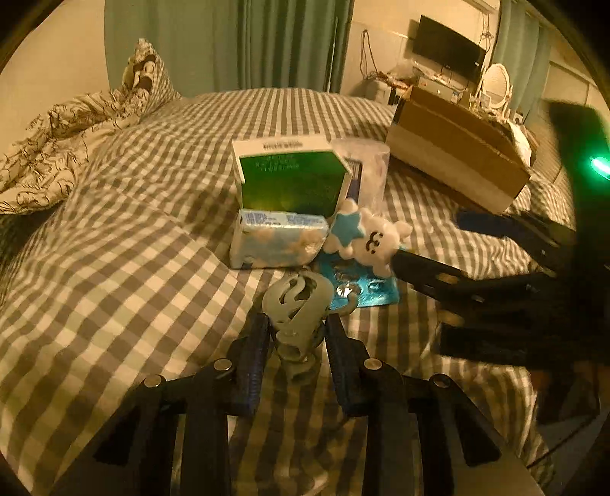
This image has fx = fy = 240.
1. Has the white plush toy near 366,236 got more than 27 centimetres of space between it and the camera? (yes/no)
no
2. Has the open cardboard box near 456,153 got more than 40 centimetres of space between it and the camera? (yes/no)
no
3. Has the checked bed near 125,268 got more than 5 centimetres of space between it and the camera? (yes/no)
yes
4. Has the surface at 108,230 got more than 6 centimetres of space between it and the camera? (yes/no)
yes
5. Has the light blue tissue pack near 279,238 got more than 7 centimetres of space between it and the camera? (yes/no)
yes
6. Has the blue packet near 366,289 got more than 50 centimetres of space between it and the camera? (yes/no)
no
